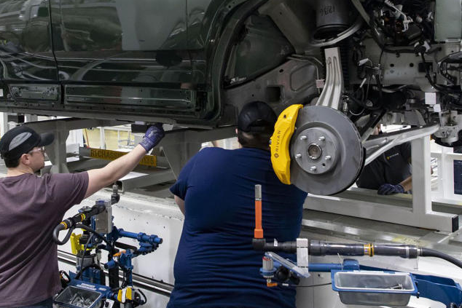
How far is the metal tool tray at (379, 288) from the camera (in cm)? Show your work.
Edges: (331, 286), (417, 290)
Actual size ≈ 23.3 cm
Apparent size = √((417 − 331)² + (290 − 286)²) = 86 px
Focal length ≈ 580 px
Distance = focal length × actual size / apparent size = 580 × 23.3 / 86 = 157.1 cm
